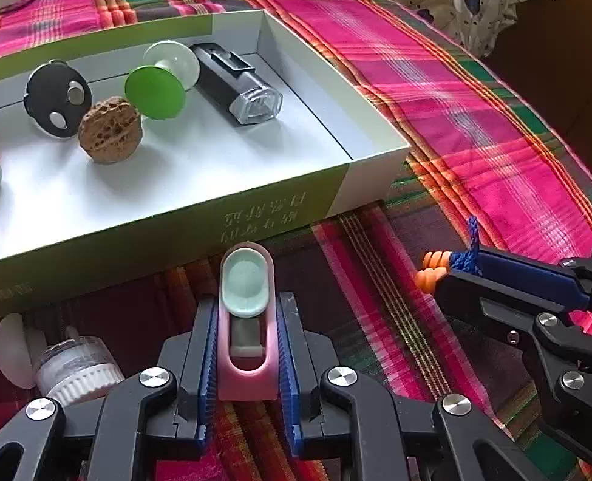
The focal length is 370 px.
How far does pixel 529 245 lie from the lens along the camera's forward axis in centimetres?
19.0

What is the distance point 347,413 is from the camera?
75mm

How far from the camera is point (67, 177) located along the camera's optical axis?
0.149 meters

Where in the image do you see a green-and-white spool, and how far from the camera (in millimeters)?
(159,81), 161 millimeters

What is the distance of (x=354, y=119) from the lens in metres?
0.180

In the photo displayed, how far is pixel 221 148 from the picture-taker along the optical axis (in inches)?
7.02

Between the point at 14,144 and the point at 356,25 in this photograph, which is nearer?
the point at 14,144

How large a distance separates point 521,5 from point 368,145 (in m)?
0.959

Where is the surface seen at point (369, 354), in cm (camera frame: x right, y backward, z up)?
(2.9, -13.7, -4.4)

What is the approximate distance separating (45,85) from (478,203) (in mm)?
243

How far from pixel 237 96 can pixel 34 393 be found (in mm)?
163

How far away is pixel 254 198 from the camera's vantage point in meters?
0.125

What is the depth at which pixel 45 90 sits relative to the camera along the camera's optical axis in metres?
0.143

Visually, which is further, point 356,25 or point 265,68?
point 356,25

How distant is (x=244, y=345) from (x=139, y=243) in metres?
0.047

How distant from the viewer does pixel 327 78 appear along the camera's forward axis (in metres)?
0.187

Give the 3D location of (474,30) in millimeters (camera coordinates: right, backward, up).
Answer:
(309, -497, 333)

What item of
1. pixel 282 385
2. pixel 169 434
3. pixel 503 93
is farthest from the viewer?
pixel 503 93

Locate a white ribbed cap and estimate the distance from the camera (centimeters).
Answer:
(76,364), 8.8 centimeters
